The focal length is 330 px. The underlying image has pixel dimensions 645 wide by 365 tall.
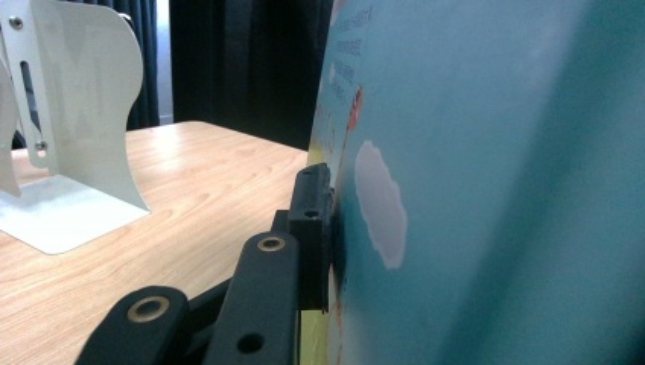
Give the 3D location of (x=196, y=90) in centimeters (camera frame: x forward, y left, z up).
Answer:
(141.5, 54.0, 39.8)

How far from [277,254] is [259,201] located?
0.30m

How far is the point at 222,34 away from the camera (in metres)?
1.37

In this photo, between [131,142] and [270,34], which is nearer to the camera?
[131,142]

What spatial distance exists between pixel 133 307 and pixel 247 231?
0.807 ft

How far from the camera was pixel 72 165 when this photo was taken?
1.118 feet

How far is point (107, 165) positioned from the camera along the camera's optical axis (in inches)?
12.47

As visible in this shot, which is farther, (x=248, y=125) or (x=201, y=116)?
(x=248, y=125)

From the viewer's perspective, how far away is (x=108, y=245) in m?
0.26

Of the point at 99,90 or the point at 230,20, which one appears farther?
the point at 230,20

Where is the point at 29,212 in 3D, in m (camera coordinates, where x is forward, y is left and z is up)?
(0.285, 0.255, -0.025)

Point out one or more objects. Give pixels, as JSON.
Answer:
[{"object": "teal cover", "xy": [487, 183]}]

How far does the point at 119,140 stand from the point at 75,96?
0.208 feet

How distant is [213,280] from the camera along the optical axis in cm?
24.0

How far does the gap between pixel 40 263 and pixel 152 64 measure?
2261 millimetres

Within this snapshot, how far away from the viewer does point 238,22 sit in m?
1.40

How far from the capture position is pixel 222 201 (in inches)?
13.94

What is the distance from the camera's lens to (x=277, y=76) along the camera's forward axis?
145.3 cm
